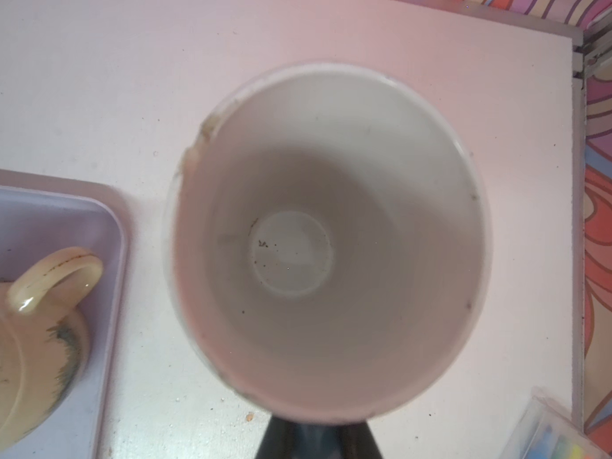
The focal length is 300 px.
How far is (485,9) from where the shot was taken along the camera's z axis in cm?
33.3

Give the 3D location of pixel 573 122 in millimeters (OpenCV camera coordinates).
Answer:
(295, -110, 325)

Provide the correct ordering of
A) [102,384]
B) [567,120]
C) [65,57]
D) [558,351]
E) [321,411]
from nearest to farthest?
[321,411], [102,384], [65,57], [558,351], [567,120]

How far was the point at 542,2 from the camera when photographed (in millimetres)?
332

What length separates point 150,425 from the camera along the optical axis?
23.6 centimetres

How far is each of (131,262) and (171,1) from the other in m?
0.22

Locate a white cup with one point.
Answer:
[327,233]

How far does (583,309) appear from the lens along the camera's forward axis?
1.127 feet

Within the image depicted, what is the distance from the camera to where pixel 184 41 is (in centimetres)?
27.6

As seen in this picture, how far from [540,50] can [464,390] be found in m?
0.34

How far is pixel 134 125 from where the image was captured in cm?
26.2

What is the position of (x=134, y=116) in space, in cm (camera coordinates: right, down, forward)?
(-14.7, -9.1, 26.3)

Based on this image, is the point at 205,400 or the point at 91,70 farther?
the point at 91,70

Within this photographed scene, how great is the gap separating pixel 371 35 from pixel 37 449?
0.44 metres

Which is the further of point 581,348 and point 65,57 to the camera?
point 581,348

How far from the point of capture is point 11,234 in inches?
9.37

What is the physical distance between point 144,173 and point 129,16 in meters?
0.13

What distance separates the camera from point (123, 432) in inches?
9.17
